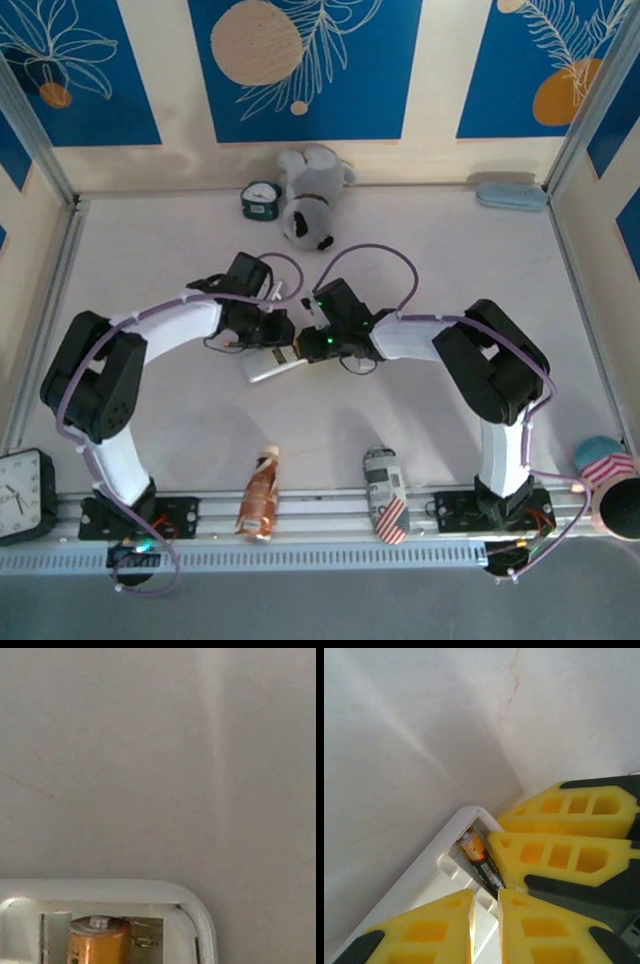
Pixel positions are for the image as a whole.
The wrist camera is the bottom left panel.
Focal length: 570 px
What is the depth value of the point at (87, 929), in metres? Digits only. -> 0.089
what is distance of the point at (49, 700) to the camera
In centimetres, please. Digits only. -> 11.9
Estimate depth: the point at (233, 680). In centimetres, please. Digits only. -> 10.0
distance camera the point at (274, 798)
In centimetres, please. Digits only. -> 9.5
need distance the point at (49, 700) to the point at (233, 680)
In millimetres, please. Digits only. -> 40
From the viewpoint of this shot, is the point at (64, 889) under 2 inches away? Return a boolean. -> false
